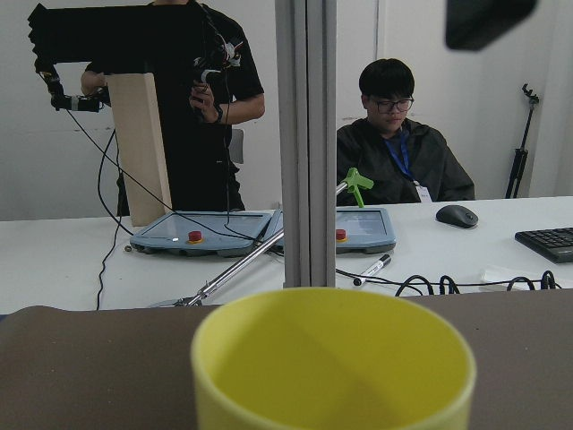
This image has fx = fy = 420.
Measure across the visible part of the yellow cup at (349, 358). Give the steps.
Physical size ≈ 6.7 cm
Edges: (192, 358), (473, 358)
Size in pixels = 473 − 192 = 281 px
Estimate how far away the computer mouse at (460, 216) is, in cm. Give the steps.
Physical size ≈ 9.8 cm
Edges: (439, 210), (477, 221)
Size in pixels = √((477 − 439)² + (221 − 210)²) = 40 px
Depth = focal length × physical size / size in pixels = 420 × 9.8 / 40 = 102.9 cm
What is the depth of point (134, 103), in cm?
105.2
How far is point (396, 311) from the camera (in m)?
0.124
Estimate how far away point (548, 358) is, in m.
0.425
